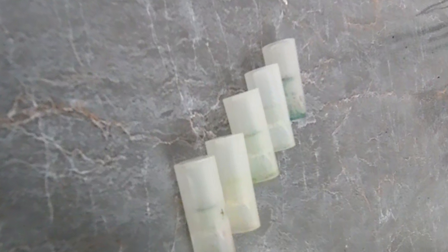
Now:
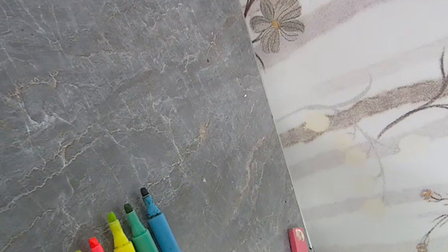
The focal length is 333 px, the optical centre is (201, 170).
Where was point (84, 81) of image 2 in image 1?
[403, 181]
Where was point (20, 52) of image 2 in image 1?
[381, 150]
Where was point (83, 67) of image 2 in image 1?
[403, 167]
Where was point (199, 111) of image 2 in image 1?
out of view
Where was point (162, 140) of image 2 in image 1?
[430, 248]
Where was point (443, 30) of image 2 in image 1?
out of view
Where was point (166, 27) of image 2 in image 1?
[441, 134]
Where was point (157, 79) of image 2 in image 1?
[434, 185]
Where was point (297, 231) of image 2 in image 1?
out of view
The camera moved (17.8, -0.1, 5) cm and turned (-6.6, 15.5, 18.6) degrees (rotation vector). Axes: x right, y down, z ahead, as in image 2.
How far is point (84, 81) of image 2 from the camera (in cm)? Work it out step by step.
Same point in image 1: (403, 181)
Lens distortion: small, but non-square pixels can throw off triangulation
Depth ≈ 27.2 cm
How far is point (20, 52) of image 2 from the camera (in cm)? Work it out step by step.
Same point in image 1: (381, 150)
Lens distortion: small, but non-square pixels can throw off triangulation
Depth ≈ 23.2 cm
